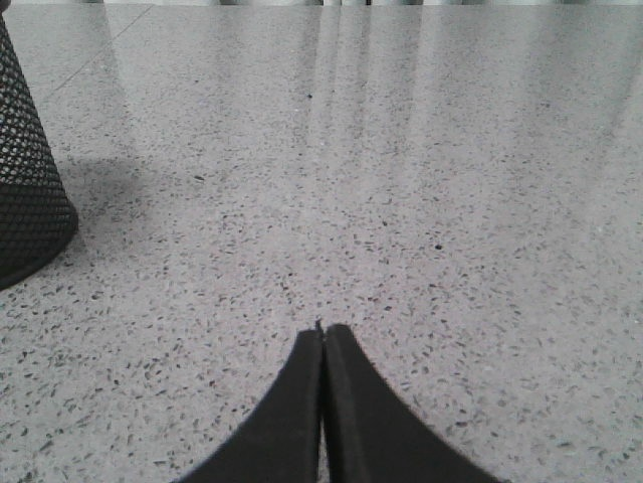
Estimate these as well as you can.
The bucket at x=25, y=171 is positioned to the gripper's left.
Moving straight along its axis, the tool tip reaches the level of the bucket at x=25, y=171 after 3.4in.
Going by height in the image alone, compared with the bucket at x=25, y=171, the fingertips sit lower.
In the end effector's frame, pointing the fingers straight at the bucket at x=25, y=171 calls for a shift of 4.5in to the left and 1.0in up.
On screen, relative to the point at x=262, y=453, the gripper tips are higher.
